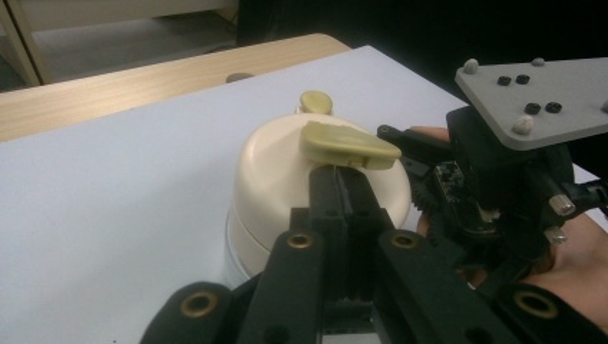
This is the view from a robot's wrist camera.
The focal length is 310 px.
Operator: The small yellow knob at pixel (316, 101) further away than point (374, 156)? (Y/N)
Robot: Y.
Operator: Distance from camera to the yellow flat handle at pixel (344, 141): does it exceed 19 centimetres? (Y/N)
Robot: N.
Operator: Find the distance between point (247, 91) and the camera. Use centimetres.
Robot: Looks like 36.6 centimetres.
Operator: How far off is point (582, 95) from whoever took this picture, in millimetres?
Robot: Around 111 millimetres.
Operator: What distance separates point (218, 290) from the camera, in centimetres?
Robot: Point (218, 290) sits about 6.1 centimetres away.
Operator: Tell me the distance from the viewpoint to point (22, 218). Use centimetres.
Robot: Roughly 20.8 centimetres from the viewpoint.
